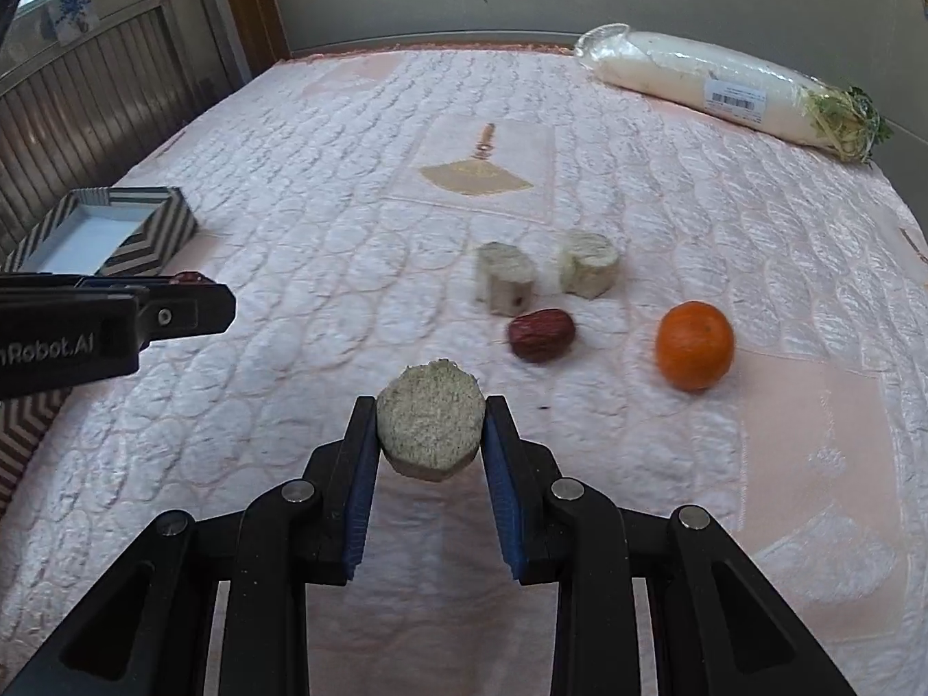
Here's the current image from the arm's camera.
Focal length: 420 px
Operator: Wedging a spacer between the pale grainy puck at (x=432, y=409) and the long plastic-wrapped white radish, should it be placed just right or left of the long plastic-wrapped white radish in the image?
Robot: left
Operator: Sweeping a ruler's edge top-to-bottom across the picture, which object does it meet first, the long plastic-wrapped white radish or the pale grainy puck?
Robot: the long plastic-wrapped white radish
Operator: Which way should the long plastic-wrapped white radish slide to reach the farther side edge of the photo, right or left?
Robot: left
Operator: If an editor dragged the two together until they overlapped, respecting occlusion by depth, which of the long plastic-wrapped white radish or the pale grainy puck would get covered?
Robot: the long plastic-wrapped white radish
